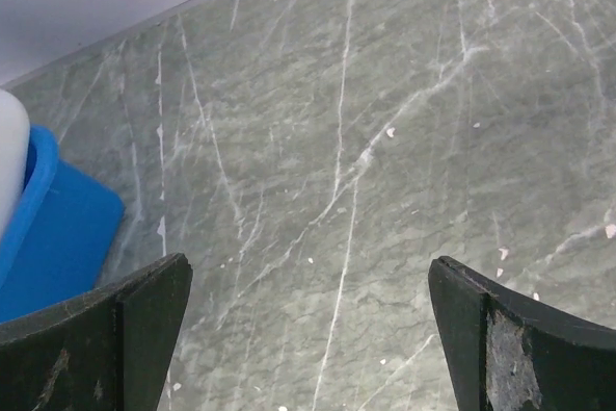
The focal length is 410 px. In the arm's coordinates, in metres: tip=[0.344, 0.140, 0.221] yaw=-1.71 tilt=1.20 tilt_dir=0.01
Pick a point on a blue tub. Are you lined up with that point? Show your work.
Blue tub: pixel (48, 261)
Spot straight below the gripper: (410, 303)
Offset right in the image ~ -0.318 m
Offset up in the image ~ 0.038 m
Image right, in the arm's axes = (cos(yaw), sin(yaw)) = (cos(-1.71), sin(-1.71)) = (-0.139, -0.990)
Image up, in the arm's axes = (-sin(yaw), cos(yaw)) = (0.990, -0.139)
Move = offset right * image right + offset up * image up = -0.318 * (-0.139, -0.990) + 0.038 * (0.990, -0.139) = (0.082, 0.310) m
New position = tip + move = (0.344, 0.140) + (0.082, 0.310) = (0.426, 0.450) m
Length of the move = sqrt(0.082**2 + 0.310**2) = 0.321 m
Lined up (within 0.02 m)? 0.321 >= 0.02, so no
